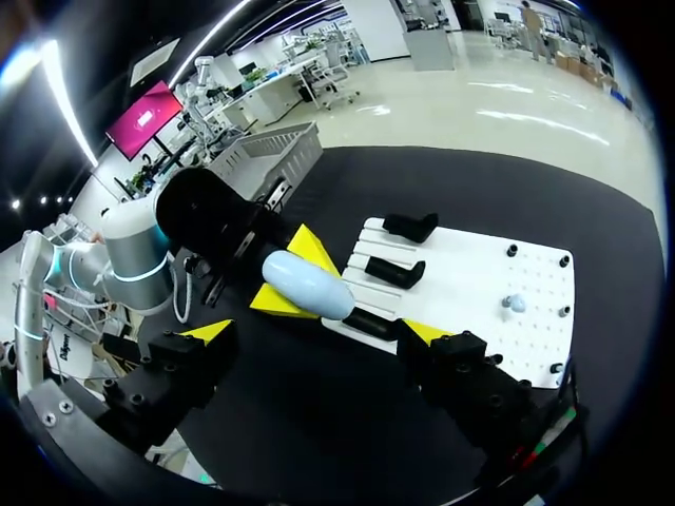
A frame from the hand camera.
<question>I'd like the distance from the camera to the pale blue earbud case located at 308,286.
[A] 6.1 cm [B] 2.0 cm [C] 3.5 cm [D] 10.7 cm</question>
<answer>D</answer>
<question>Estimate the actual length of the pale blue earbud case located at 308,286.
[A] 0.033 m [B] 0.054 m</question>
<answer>B</answer>
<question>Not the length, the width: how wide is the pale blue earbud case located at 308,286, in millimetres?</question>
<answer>23 mm</answer>
